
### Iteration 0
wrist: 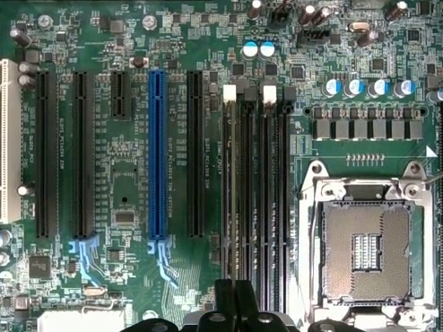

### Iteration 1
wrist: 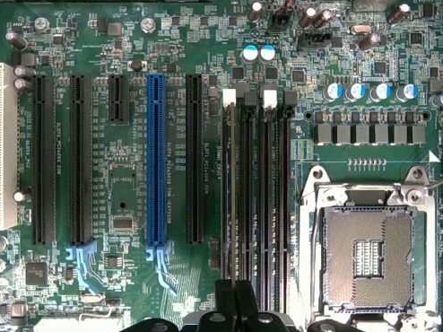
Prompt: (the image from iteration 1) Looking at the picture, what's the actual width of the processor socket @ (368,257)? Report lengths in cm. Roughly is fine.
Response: 5

